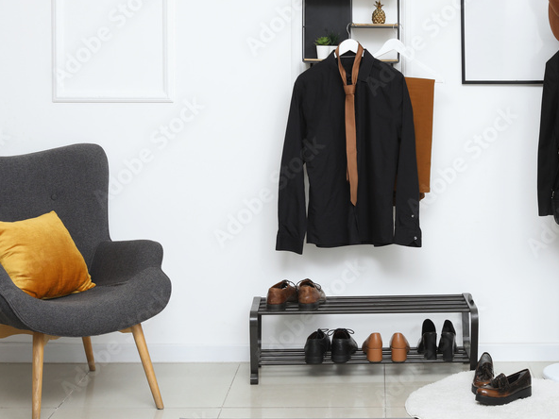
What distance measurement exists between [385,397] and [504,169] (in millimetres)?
1121

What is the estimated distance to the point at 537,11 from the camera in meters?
3.11

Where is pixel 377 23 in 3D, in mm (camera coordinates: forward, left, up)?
(3138, -414, 792)

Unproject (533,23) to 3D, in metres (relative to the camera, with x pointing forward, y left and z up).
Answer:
(3.11, -1.09, 0.80)

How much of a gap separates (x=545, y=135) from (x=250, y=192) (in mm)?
1285

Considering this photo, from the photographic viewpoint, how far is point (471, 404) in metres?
2.70

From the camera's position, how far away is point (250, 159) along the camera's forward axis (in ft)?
10.9

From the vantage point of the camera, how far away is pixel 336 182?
124 inches

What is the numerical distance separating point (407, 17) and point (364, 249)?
1.04m

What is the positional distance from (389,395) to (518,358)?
2.38ft

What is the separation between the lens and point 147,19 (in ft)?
10.8

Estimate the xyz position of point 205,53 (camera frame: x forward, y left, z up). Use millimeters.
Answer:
(3287, 319, 680)

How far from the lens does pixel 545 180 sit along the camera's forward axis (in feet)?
9.83

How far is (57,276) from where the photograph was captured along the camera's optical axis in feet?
9.56

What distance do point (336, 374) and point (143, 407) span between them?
0.80 metres

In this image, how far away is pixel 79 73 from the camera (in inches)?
132

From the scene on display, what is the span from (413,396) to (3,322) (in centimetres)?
149

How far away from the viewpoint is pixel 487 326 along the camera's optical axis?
10.8ft
